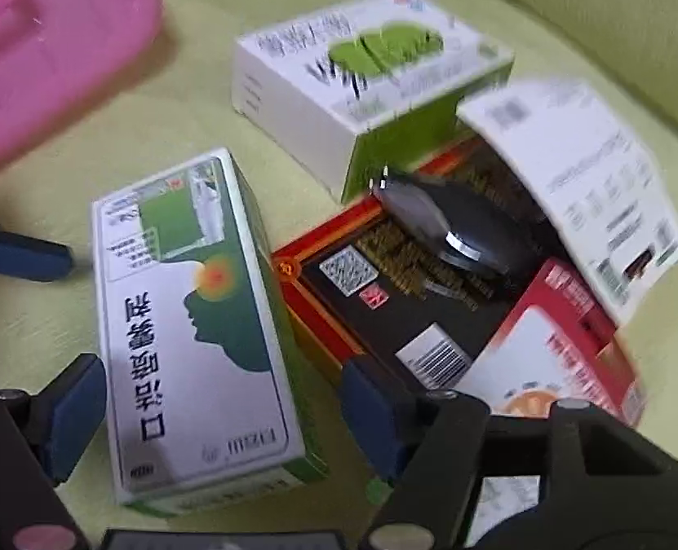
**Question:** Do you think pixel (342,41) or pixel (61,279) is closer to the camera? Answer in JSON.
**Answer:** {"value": "pixel (61,279)"}

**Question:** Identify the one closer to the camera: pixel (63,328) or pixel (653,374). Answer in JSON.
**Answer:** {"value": "pixel (63,328)"}

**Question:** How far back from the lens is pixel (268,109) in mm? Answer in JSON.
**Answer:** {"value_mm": 258}

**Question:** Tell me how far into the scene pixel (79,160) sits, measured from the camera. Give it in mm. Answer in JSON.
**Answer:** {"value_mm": 247}

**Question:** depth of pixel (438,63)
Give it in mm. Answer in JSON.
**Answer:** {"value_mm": 263}

